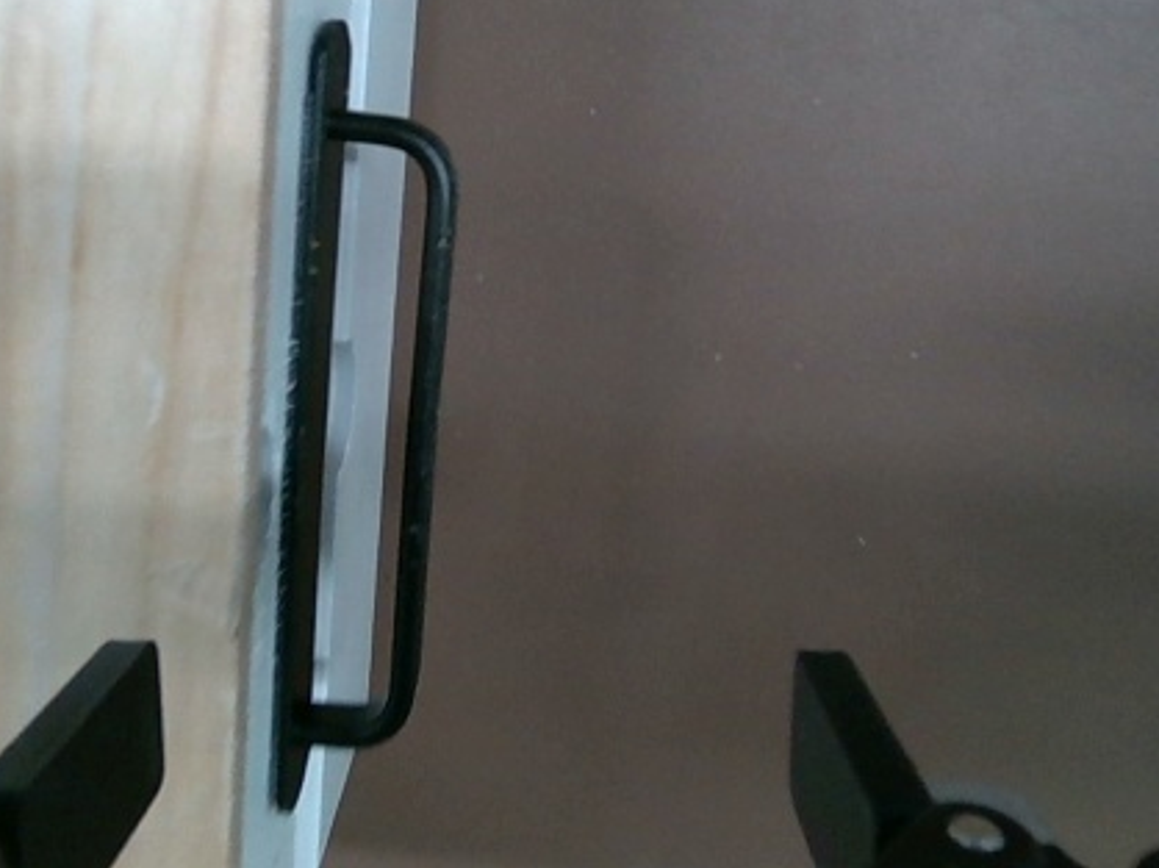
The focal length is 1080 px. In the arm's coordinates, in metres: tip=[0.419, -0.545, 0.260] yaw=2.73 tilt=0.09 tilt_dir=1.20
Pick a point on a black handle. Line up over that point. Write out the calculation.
Black handle: pixel (306, 722)
Where the gripper would land: (518, 343)
Offset right in the picture ≈ -0.047 m
Offset up in the picture ≈ -0.049 m
Picture right, in the arm's axes = (cos(yaw), sin(yaw)) = (cos(2.73), sin(2.73)) = (-0.916, 0.400)
Picture up, in the arm's axes = (-sin(yaw), cos(yaw)) = (-0.400, -0.916)
Move = offset right · picture right + offset up · picture up = -0.047 · (-0.916, 0.400) + (-0.049) · (-0.400, -0.916) = (0.063, 0.026) m
New position = tip + move = (0.419, -0.545) + (0.063, 0.026) = (0.482, -0.519) m
Distance to move = √(0.063² + 0.026²) = 0.068 m
Lined up before the move (within 0.02 m)? 0.068 ≥ 0.02, so no
